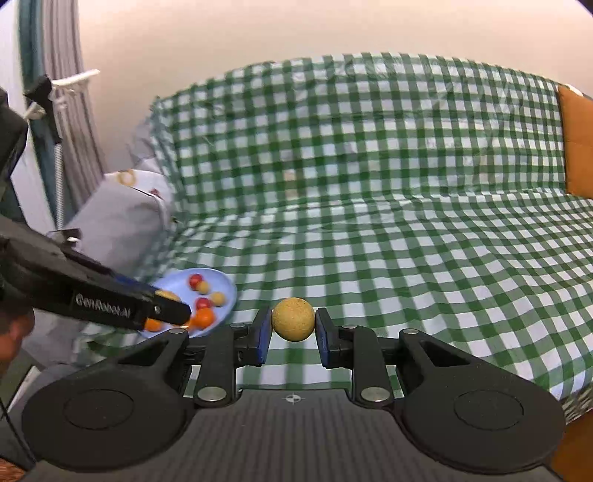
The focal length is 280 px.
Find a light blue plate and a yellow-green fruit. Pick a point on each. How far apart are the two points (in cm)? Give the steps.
Light blue plate: at (176, 281), depth ≈ 52.0 cm
Yellow-green fruit: at (293, 315), depth ≈ 13.1 cm
Difference across the image ≈ 23.9 cm
Depth difference = 52.0 − 13.1 = 38.9 cm
Straight-line distance = √(difference across the image² + depth difference²) = √(23.9² + 38.9²) = 45.7 cm
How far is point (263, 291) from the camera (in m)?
0.50
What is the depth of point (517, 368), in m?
0.25
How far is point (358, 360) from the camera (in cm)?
7.5
